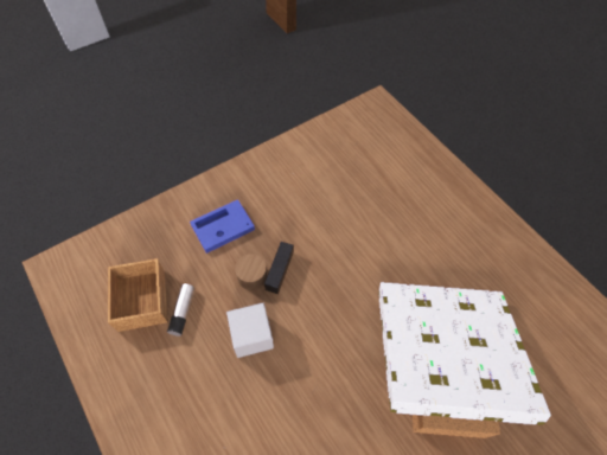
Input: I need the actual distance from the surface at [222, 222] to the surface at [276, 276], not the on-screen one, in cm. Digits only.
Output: 13.3
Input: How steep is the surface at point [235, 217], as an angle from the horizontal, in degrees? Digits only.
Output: 1
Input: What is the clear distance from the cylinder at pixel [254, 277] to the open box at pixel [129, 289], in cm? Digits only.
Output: 10.5
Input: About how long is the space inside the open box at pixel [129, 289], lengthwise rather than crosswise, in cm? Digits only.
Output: 7.6
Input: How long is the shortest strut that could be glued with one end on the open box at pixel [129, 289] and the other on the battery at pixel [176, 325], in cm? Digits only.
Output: 0.7
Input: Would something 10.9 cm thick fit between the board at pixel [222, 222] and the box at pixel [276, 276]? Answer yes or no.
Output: No.
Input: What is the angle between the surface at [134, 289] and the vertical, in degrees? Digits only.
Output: 90
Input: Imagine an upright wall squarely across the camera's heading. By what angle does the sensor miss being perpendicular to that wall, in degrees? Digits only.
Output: 30
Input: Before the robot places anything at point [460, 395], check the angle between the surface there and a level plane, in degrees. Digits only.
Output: 22
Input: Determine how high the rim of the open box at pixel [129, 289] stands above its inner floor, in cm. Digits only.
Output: 3.8
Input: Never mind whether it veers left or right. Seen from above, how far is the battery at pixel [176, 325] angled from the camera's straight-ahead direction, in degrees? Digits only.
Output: 7
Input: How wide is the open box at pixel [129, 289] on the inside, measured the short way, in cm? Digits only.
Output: 6.2
